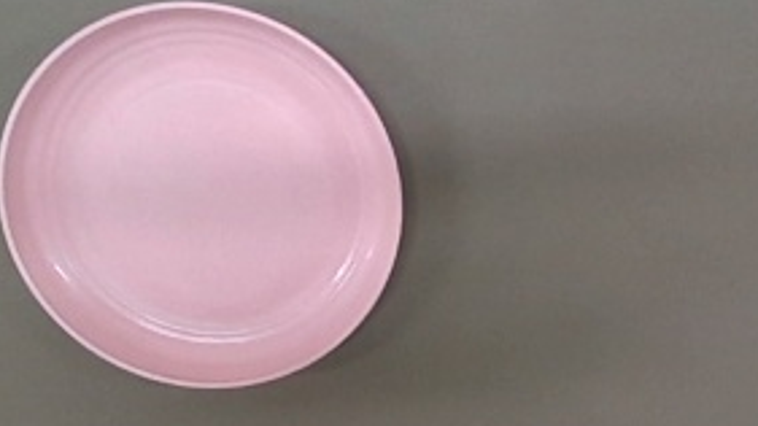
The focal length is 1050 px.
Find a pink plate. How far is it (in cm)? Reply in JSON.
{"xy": [198, 176], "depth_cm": 53.8}
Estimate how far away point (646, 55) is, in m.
0.54
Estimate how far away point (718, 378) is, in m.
0.60
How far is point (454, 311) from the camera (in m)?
0.58
